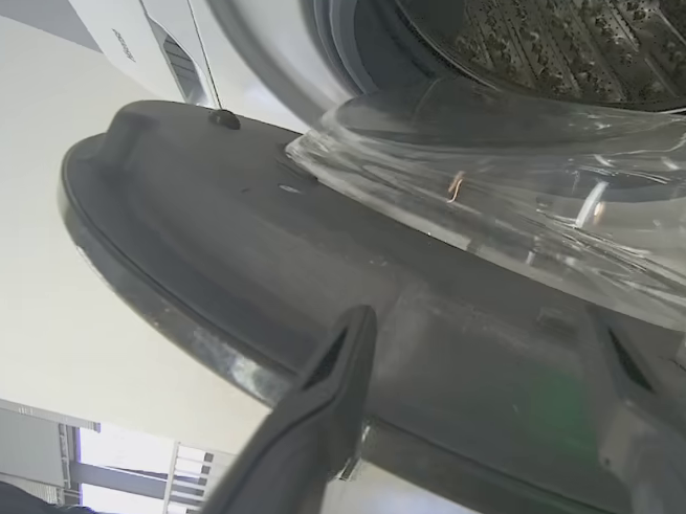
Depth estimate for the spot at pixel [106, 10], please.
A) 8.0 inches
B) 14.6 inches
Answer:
B
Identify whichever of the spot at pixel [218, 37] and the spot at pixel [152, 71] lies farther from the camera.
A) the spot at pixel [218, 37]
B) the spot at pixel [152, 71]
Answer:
B
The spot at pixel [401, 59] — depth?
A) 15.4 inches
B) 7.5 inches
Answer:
A
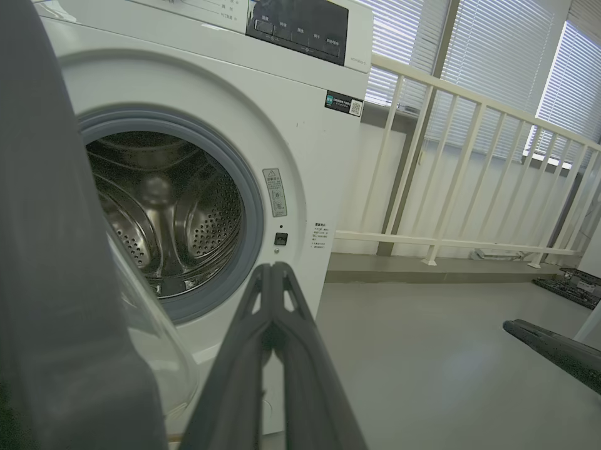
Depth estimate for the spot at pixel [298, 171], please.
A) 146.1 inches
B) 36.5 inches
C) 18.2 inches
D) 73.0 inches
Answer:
C
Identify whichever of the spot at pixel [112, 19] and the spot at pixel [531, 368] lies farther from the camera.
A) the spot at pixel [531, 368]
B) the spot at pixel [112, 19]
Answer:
A
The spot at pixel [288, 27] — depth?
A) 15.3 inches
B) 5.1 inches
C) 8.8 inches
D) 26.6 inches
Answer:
A
